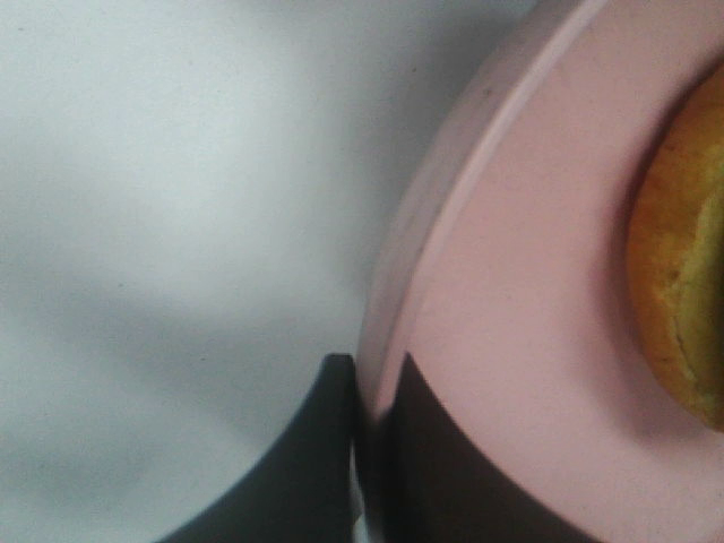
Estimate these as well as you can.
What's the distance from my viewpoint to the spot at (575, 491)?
around 138 mm
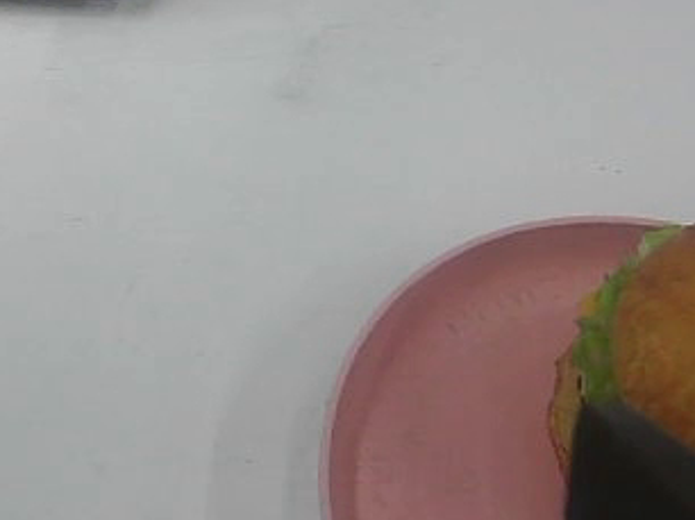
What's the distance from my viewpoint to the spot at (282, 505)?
around 385 mm
